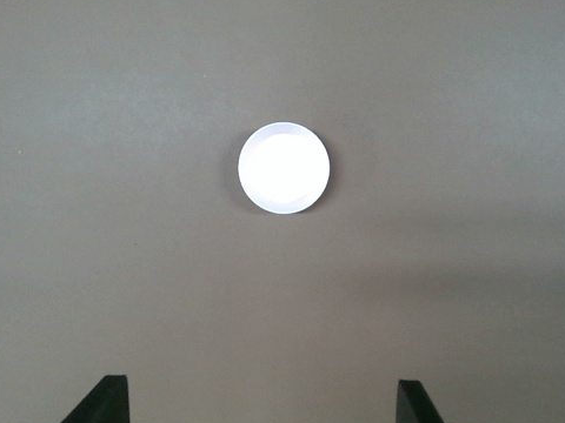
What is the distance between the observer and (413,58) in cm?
62.1

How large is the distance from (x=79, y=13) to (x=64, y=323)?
1.461 feet

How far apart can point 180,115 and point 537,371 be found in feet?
2.12

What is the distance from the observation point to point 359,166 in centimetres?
64.2

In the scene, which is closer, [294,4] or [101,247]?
[294,4]

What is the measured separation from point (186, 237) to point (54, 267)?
204 mm

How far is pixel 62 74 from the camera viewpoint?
643 mm

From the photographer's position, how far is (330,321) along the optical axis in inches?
26.34

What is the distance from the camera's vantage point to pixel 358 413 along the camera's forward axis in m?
0.68

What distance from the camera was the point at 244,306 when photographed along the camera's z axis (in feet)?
2.20

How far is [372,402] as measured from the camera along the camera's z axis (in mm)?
681

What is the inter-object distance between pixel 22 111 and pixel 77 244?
202 mm

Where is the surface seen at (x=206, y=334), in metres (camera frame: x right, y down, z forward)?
(-0.114, 0.185, 0.680)

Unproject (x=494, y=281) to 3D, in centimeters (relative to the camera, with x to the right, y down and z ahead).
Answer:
(30.9, 10.2, 65.1)

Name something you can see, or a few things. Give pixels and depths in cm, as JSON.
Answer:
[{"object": "pink bowl", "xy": [284, 168], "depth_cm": 64.4}]

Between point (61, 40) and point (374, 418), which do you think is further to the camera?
point (374, 418)

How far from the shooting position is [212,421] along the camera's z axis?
696mm
